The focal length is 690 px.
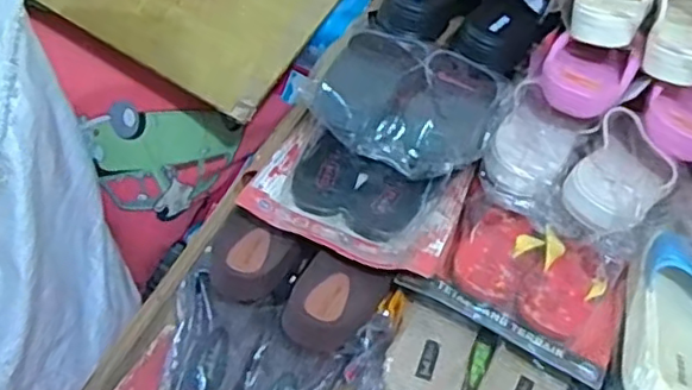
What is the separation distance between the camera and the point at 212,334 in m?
0.69

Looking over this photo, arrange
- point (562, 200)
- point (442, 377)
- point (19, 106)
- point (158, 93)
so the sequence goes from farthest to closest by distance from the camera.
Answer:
point (158, 93)
point (19, 106)
point (562, 200)
point (442, 377)

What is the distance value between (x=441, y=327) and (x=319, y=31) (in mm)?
503

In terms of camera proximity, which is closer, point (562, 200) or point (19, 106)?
point (562, 200)

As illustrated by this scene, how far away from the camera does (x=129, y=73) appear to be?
1.03 m

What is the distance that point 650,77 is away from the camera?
2.507 ft

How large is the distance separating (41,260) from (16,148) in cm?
13.5

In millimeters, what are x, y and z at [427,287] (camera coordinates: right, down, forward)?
(79, 89, 669)

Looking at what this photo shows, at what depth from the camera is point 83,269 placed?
3.013ft

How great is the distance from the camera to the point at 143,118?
1.05 meters

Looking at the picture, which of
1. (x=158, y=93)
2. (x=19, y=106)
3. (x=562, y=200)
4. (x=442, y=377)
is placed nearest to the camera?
(x=442, y=377)

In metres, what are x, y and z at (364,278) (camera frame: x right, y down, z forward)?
(0.018, 0.082, 0.676)

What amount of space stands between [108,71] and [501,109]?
0.59 metres

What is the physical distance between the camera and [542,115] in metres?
0.77

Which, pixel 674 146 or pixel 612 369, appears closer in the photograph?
pixel 612 369

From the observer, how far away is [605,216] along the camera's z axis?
66.9cm

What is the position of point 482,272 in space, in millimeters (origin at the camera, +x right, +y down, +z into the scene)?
(130, 74, 661)

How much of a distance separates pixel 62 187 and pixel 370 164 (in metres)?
0.41

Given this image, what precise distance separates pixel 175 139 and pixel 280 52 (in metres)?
0.23

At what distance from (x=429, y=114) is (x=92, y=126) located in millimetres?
587

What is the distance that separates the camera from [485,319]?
0.66m

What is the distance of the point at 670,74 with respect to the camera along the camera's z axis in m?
0.73

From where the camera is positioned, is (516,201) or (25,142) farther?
(25,142)
